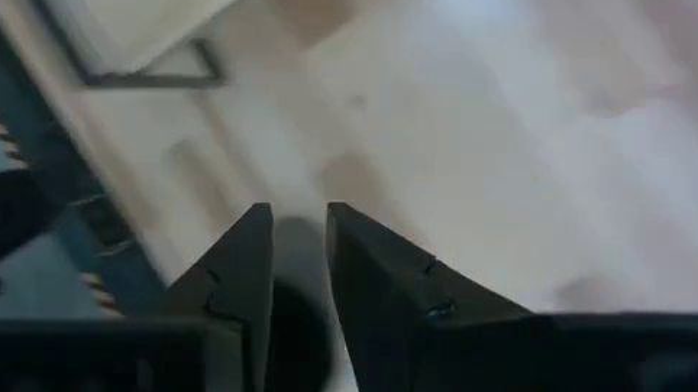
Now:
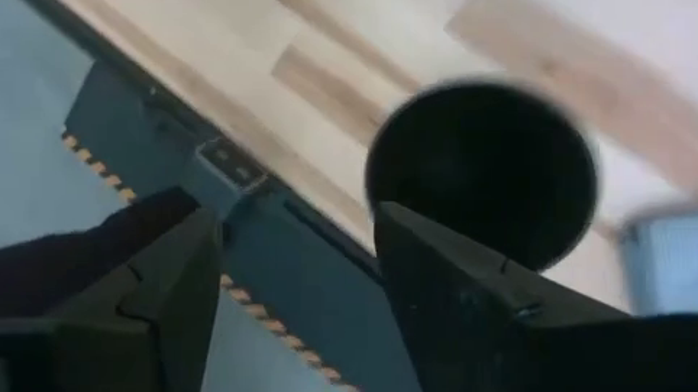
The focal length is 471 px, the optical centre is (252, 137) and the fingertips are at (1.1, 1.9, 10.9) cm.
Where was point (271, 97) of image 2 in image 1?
[158, 172]
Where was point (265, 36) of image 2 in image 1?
[171, 124]
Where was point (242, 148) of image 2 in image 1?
[119, 206]
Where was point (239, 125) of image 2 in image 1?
[123, 184]
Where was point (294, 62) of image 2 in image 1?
[186, 152]
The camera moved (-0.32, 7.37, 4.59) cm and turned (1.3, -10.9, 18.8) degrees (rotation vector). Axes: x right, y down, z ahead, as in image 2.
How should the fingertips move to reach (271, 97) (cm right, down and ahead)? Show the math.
Match in image 1: (158, 172)
Lens distortion: small
Corrected for the turn = (158, 172) rotated by (-1.3, 10.9, -18.8) degrees = (265, 196)
Disparity in y = 196 - 97 = 99 px
Pixels from centre = 196 - 137 = 59 px
Depth = (focal length × move down - pixels from centre × move ahead) / disparity = (471 × 7.37 - 59 × 4.59) / 99 = (3471.27 - 270.81) / 99 = 3200.46 / 99 = 32.3 cm
Right of the camera = (x - centre x) × depth / focal length = (271 - 252) × 32.3 / 471 = 1.3 cm
Down from the camera = (y - centre y) × depth / focal length = (97 - 137) × 32.3 / 471 = -2.7 cm
Offset = (right, down, depth) - fingertips = (1.3, -2.7, 32.3) - (1.1, 1.9, 10.9) = (0.2, -4.6, 21.4) cm
Between the fingers? no
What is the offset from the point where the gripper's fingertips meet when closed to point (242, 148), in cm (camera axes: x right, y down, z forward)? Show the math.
Match in image 1: (119, 206)
Lens distortion: small
Corrected for the turn = (119, 206) rotated by (-1.3, 10.9, -18.8) degrees = (240, 239)
Disparity in y = 239 - 148 = 91 px
Pixels from centre = 239 - 137 = 102 px
Depth = (focal length × move down - pixels from centre × move ahead) / disparity = (471 × 7.37 - 102 × 4.59) / 91 = (3471.27 - 468.18) / 91 = 3003.09 / 91 = 33.0 cm
Right of the camera = (x - centre x) × depth / focal length = (242 - 252) × 33.0 / 471 = -0.7 cm
Down from the camera = (y - centre y) × depth / focal length = (148 - 137) × 33.0 / 471 = 0.8 cm
Offset = (right, down, depth) - fingertips = (-0.7, 0.8, 33.0) - (1.1, 1.9, 10.9) = (-1.8, -1.1, 22.1) cm
Between the fingers? no
